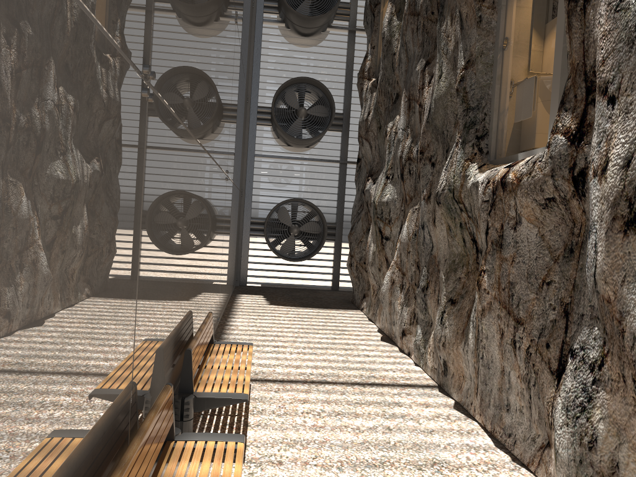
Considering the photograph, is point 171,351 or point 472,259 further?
point 472,259

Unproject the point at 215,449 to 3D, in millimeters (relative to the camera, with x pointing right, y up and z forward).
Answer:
(-635, -1307, 3404)

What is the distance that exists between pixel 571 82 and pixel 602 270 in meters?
1.64

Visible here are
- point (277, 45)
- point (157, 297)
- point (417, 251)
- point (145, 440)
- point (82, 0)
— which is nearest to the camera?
point (82, 0)

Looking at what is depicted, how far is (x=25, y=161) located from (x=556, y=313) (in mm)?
3836

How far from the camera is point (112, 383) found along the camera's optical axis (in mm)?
2517

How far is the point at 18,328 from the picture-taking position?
150 cm

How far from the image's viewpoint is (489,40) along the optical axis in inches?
231

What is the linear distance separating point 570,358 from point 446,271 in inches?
110

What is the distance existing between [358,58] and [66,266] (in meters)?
14.6

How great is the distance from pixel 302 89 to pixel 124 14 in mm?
12888

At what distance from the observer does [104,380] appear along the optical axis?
2.39 meters

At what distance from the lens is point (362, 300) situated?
12.2 metres

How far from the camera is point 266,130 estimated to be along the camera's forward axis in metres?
15.2

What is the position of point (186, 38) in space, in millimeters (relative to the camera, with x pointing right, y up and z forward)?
(-960, 1459, 4024)

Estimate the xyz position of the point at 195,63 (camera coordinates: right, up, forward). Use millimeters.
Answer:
(-1015, 1459, 4581)

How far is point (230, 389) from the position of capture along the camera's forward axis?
4537 mm

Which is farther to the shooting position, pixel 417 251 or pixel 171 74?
pixel 417 251

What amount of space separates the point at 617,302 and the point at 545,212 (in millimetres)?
1317

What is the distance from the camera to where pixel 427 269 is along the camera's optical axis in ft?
24.5

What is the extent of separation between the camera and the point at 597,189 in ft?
11.6

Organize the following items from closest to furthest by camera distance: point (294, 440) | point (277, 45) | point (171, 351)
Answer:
point (171, 351)
point (294, 440)
point (277, 45)
